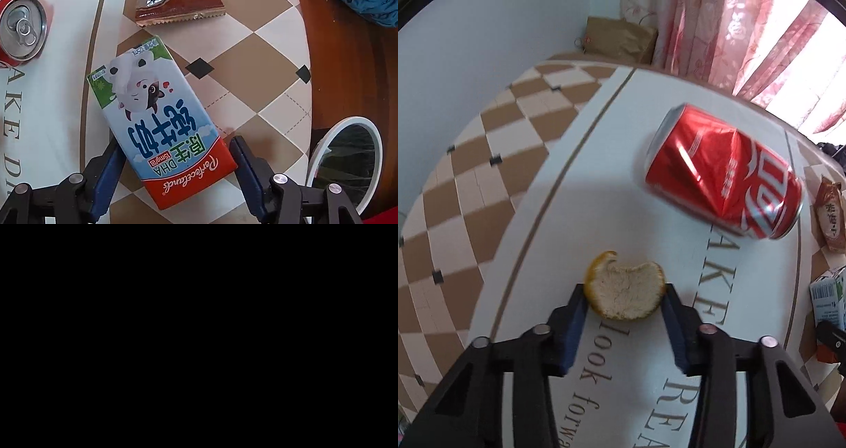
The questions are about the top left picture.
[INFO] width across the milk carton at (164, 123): 4.5 cm
